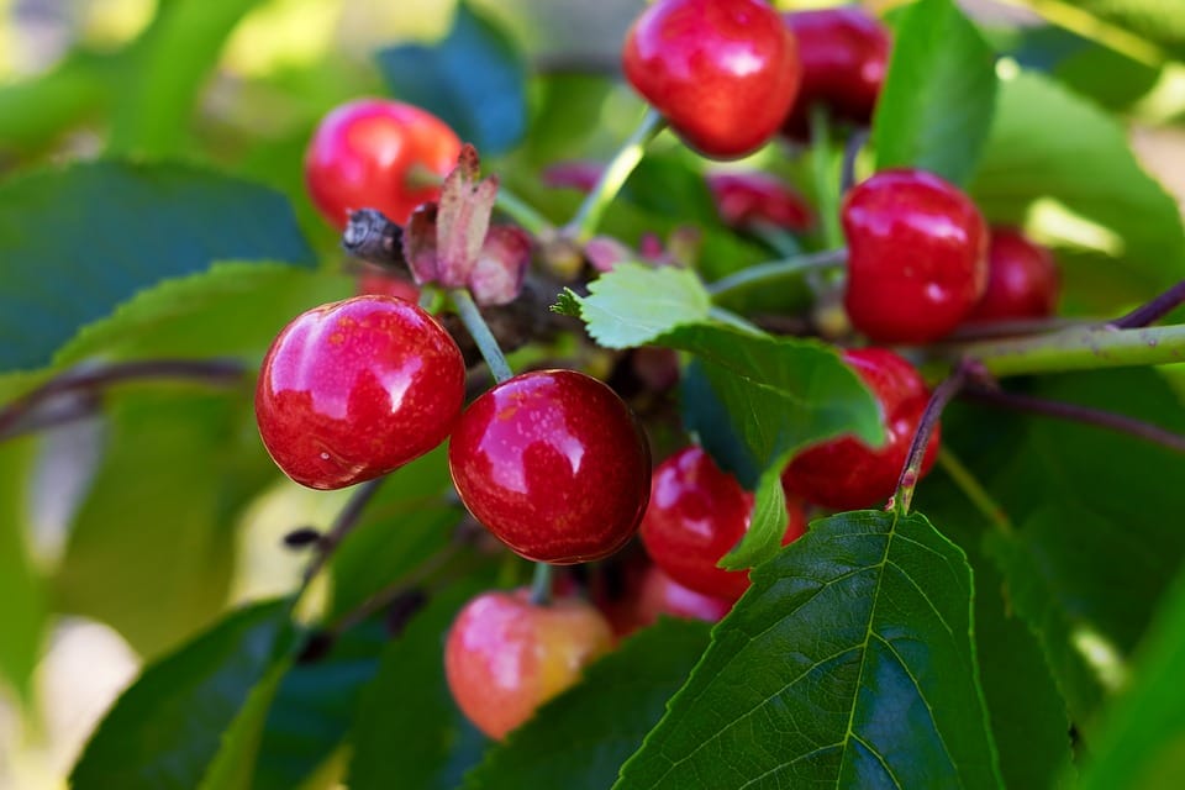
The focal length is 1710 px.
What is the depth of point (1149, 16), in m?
0.267
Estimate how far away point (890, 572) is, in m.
0.169
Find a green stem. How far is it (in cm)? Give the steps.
Position in the image: (777, 270)
Endpoints: (707, 289), (847, 253)
Apparent span = √((847 − 707)² + (289 − 253)²) = 145 px
True span ≈ 1.8 cm
Distance from the camera = focal length × true span ÷ apparent span = 1710 × 1.8 ÷ 145 = 21.2 cm
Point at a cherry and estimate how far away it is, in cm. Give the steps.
Position in the image: (357, 390)
Endpoints: (263, 440), (453, 341)
Apparent span = √((453 − 263)² + (440 − 341)²) = 214 px
True span ≈ 2.0 cm
Distance from the camera = focal length × true span ÷ apparent span = 1710 × 2.0 ÷ 214 = 16.0 cm
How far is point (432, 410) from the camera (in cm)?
16.3
